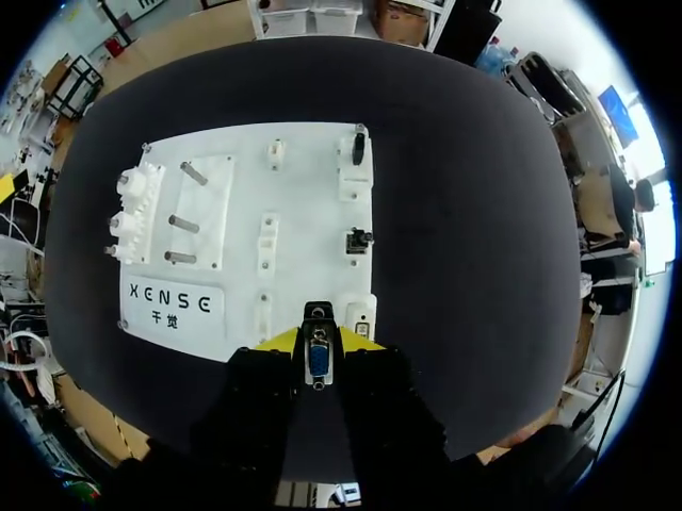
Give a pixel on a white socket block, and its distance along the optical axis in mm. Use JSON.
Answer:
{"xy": [361, 316], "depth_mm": 141}

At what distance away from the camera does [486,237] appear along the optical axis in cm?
21.8

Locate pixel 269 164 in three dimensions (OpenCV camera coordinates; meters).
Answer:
(-0.059, -0.084, 0.209)

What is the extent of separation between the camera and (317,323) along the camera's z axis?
0.107 metres

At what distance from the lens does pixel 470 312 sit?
0.208 meters

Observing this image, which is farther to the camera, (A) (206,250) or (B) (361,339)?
(A) (206,250)

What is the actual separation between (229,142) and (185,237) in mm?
114

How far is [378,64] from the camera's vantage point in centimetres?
24.5

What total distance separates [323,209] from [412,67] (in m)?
0.284

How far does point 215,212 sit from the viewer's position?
198 millimetres

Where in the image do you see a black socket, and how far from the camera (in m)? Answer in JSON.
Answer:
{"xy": [358, 242], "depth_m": 0.184}

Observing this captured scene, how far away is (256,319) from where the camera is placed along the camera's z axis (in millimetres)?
193

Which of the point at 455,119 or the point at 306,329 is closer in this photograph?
the point at 306,329

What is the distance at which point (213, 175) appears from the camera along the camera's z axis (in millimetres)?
202

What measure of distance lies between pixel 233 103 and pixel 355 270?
0.256 m

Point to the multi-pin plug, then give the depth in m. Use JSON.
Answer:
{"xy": [318, 357], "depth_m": 0.094}

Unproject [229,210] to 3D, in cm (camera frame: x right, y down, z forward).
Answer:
(-9.6, -3.8, 20.4)

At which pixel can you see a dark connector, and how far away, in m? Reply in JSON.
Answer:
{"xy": [358, 149], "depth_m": 0.168}

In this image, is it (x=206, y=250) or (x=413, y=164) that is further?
(x=413, y=164)

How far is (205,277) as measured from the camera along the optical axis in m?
0.195

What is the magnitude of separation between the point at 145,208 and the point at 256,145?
148mm
